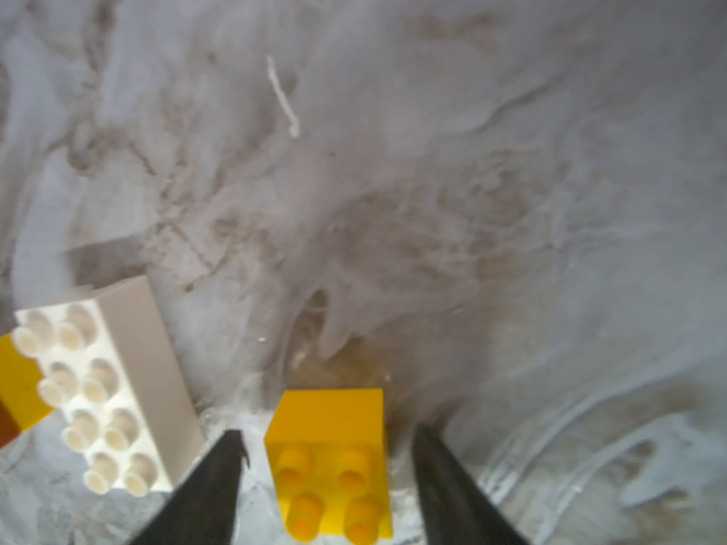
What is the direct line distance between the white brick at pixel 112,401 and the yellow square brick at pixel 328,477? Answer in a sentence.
A string stretched from the white brick at pixel 112,401 to the yellow square brick at pixel 328,477 would measure 6.8cm.
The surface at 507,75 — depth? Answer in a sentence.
The distance from the camera to the surface at 507,75 comes out to 6.8cm.
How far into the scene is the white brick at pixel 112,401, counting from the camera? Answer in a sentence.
The white brick at pixel 112,401 has a depth from the camera of 8.5cm.
